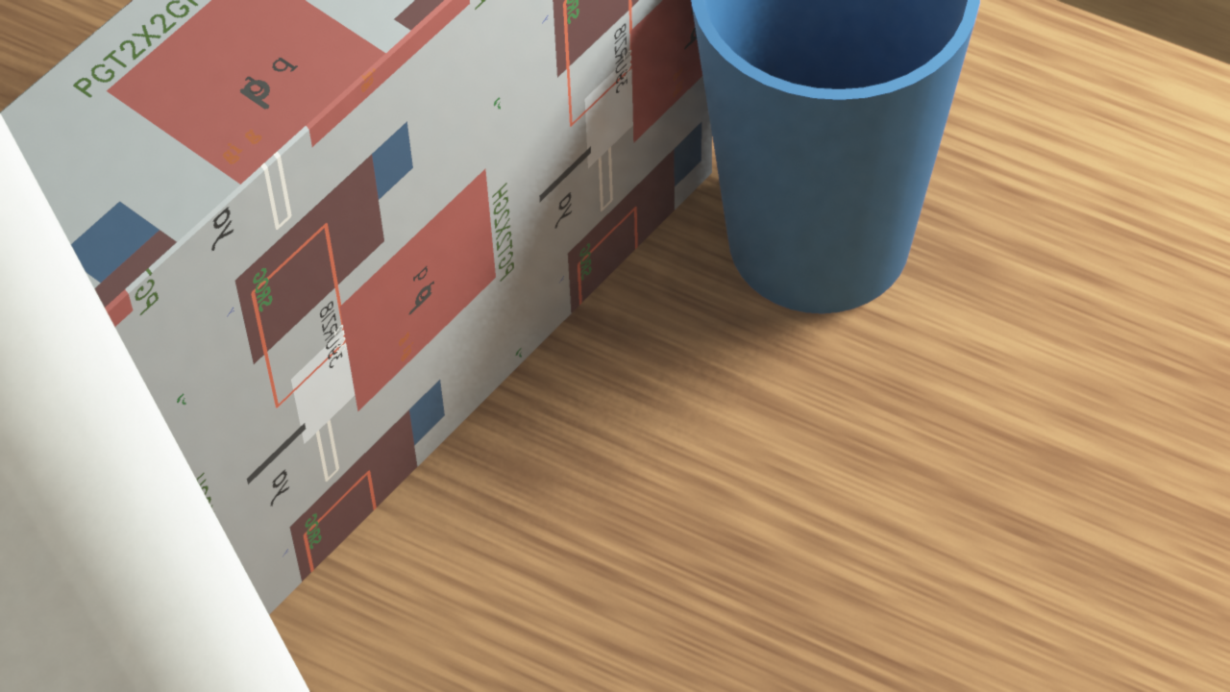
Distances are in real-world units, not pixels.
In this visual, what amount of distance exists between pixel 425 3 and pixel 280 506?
138mm

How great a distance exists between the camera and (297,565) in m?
0.738

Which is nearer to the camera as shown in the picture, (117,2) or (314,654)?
(314,654)

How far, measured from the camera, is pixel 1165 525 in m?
0.750

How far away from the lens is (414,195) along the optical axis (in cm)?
68.0

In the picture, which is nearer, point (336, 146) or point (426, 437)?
point (336, 146)

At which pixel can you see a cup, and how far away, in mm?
[825, 150], 716 mm

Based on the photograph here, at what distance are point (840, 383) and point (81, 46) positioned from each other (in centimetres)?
23.3

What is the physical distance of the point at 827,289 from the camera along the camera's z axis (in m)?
0.776

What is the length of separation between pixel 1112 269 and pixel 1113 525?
0.079 m

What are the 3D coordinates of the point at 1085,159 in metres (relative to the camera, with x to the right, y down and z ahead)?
(0.129, -0.051, 0.814)

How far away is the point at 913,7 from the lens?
75.0 cm

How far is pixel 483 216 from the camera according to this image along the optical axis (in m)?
0.715

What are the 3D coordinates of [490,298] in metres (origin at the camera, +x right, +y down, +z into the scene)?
(-0.031, -0.012, 0.743)

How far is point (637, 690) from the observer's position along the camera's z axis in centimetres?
72.7

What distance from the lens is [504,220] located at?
2.379 feet

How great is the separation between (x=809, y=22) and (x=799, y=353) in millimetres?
86
